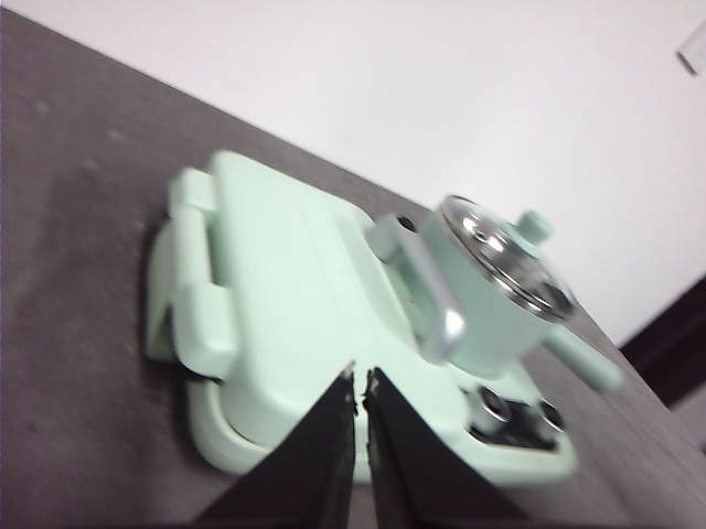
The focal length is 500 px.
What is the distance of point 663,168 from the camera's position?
43.19 inches

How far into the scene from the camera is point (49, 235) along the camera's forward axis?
34.9 centimetres

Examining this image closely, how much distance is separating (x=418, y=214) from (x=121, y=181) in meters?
0.550

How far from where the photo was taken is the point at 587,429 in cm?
64.7

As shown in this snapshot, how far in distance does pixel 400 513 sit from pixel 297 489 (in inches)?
0.63

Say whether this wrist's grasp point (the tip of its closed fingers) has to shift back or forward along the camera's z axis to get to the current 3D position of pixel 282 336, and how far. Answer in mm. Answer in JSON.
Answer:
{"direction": "forward", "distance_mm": 149}

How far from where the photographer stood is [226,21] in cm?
63.5

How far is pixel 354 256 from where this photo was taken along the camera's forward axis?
0.392m

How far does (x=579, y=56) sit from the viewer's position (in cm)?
83.1

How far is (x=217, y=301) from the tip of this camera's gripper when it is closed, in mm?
175

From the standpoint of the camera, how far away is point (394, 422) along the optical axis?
9.2 centimetres

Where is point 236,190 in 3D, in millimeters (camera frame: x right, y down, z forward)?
(-91, -55, 366)

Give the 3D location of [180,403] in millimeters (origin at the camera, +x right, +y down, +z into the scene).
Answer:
(-112, 86, 312)

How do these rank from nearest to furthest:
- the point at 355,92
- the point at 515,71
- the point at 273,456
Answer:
the point at 273,456 → the point at 355,92 → the point at 515,71

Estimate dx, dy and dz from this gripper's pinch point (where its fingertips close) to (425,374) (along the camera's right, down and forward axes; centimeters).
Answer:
(4.1, 4.1, 20.2)

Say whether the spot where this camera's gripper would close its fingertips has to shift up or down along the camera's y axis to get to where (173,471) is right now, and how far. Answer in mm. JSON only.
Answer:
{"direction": "down", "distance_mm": 84}

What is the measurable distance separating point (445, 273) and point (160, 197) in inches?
10.51

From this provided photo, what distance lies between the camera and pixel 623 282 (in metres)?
1.384

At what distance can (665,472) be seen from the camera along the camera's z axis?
0.695 metres

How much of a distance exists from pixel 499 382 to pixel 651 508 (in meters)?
0.308

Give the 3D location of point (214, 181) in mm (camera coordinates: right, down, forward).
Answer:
(-108, -62, 370)

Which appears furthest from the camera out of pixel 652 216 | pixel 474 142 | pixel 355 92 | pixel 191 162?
pixel 652 216

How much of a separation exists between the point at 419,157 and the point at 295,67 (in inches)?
10.81

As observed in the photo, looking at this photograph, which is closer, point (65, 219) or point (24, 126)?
point (65, 219)

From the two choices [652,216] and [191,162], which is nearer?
[191,162]

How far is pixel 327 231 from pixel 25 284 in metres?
0.203

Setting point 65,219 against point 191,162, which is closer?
point 65,219
